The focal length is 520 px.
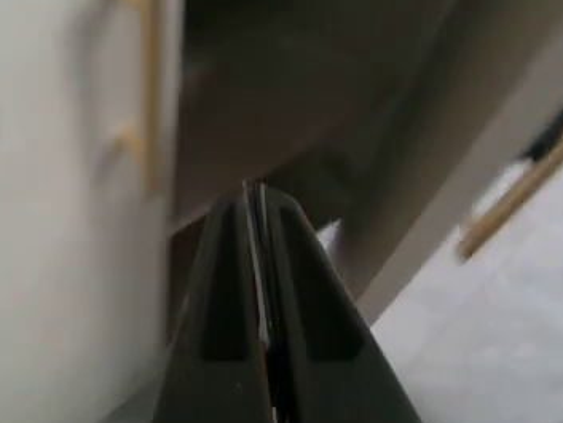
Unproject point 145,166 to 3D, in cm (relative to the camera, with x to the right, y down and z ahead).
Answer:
(-7.4, -2.4, 27.6)

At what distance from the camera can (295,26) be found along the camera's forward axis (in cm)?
66.8

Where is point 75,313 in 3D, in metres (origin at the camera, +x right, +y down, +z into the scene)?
(-0.155, 0.076, 0.371)

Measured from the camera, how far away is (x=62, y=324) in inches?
14.45

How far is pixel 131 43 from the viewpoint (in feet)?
0.771

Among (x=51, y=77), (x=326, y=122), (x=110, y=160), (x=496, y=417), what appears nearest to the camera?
(x=51, y=77)

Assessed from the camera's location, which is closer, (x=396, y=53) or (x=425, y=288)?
(x=396, y=53)

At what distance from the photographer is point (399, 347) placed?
2.865ft

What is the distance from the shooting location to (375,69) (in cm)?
63.7

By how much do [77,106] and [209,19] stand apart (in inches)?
17.95

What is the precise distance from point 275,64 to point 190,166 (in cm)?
19.5

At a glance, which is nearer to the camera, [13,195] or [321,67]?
[13,195]

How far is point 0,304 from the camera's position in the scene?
28.8 cm

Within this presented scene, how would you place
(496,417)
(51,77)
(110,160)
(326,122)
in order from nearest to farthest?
(51,77) < (110,160) < (326,122) < (496,417)

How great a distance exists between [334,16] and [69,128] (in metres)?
0.475

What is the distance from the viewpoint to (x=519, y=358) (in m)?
0.941

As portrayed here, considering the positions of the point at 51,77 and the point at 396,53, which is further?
the point at 396,53

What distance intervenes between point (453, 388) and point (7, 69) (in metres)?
0.856

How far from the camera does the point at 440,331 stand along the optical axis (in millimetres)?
919

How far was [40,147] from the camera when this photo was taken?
0.233 m

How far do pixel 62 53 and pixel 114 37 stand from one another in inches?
1.02

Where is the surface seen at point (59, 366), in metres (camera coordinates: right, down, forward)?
(-0.185, 0.129, 0.408)
